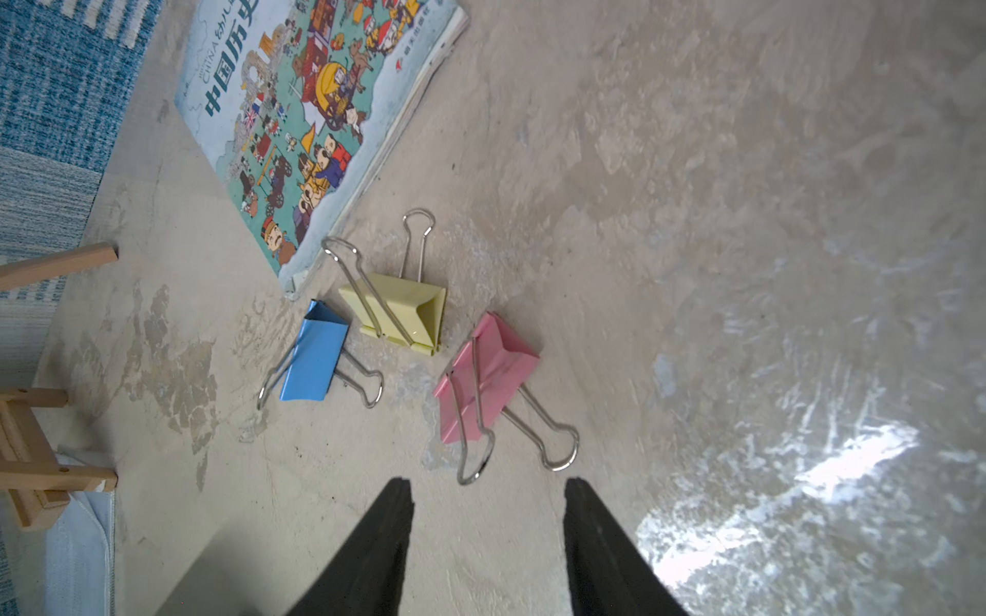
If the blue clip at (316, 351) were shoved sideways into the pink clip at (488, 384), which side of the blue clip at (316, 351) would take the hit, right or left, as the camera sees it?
right

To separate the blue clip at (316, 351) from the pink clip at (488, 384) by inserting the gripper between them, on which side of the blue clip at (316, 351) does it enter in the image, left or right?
right

